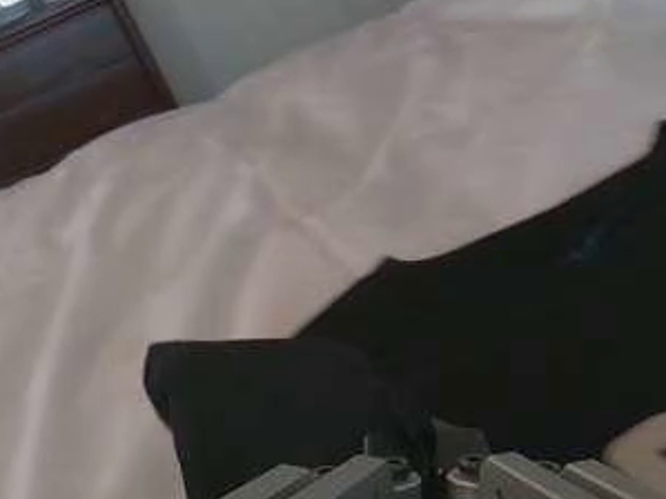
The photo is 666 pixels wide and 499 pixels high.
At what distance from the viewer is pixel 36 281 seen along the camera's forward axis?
2.642 ft

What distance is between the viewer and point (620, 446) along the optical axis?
0.913 ft

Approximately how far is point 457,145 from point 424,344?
0.907ft

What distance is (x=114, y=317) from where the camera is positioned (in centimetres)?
60.4

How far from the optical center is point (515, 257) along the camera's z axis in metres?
0.418

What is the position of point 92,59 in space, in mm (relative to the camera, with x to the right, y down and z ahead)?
(-767, -611, 2839)

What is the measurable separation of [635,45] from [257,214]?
31.9cm

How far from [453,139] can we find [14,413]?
355mm

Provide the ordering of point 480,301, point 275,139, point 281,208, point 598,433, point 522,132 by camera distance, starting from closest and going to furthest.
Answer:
point 598,433
point 480,301
point 522,132
point 281,208
point 275,139

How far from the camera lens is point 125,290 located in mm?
646

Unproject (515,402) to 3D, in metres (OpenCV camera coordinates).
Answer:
(0.067, 0.056, 0.320)

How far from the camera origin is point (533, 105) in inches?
25.14

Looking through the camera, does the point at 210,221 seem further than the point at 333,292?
Yes

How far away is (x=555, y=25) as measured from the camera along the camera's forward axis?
84.9cm

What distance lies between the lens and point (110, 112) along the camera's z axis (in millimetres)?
2892

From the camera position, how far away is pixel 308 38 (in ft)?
11.511

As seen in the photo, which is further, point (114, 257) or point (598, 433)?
point (114, 257)

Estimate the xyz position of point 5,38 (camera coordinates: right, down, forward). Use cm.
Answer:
(-101.2, -65.4, 275.7)

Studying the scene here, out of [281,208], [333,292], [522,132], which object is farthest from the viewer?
[281,208]

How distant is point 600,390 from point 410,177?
32.0 centimetres

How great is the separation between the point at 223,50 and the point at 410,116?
2800 millimetres

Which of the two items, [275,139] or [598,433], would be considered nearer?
[598,433]

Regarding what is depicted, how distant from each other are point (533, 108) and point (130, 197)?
0.442 metres
